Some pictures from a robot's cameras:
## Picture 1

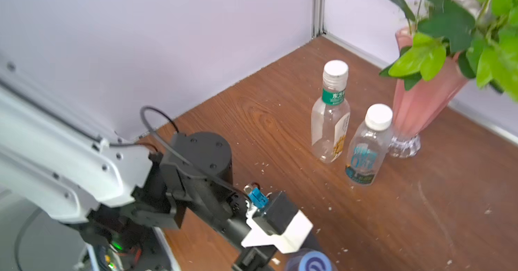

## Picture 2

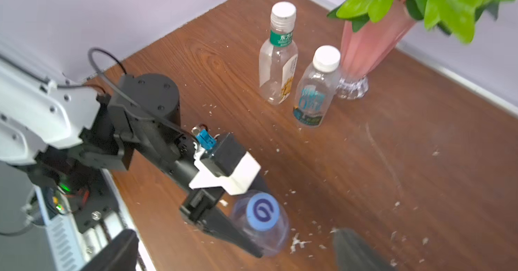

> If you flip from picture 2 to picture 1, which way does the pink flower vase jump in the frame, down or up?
down
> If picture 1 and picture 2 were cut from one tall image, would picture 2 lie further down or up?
down
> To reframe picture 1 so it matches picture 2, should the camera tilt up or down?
down
